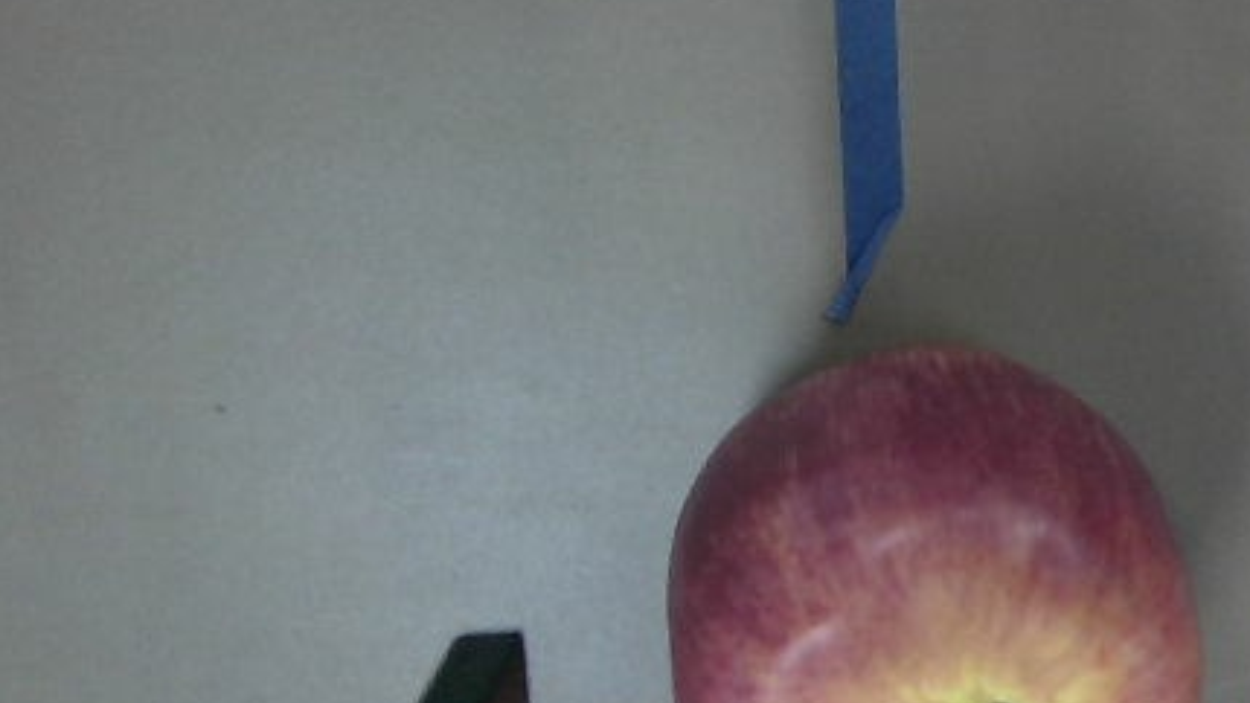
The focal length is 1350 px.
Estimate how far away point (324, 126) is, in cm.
22.5
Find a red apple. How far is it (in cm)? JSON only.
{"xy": [937, 643], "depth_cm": 16.9}
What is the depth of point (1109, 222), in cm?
22.0
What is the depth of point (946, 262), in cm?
22.2
